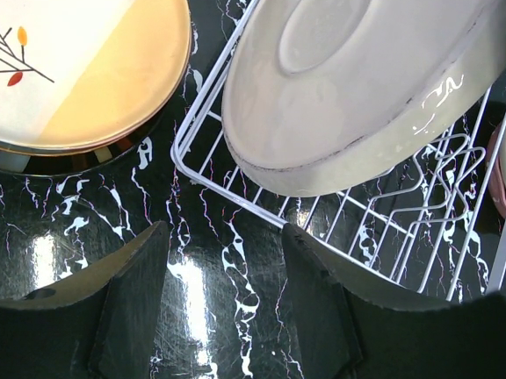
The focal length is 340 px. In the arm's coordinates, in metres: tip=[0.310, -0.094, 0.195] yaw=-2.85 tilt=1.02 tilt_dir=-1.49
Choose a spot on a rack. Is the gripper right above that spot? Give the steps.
Rack: at (437, 179)
Going straight down, the gripper lands at: (165, 227)
Error right in the picture ≈ 0.344 m
Error up in the picture ≈ 0.065 m
Picture right, in the arm's axes = (cos(yaw), sin(yaw)) = (cos(-2.85), sin(-2.85)) = (-0.958, -0.287)
Picture up, in the arm's axes = (-sin(yaw), cos(yaw)) = (0.287, -0.958)
Move = error right × picture right + error up × picture up = 0.344 × (-0.958, -0.287) + 0.065 × (0.287, -0.958) = (-0.311, -0.161) m
New position = tip + move = (0.310, -0.094) + (-0.311, -0.161) = (-0.001, -0.255) m
Distance to move = √((-0.311)² + (-0.161)²) = 0.350 m
Lined up (within 0.02 m)? 0.350 ≥ 0.02, so no
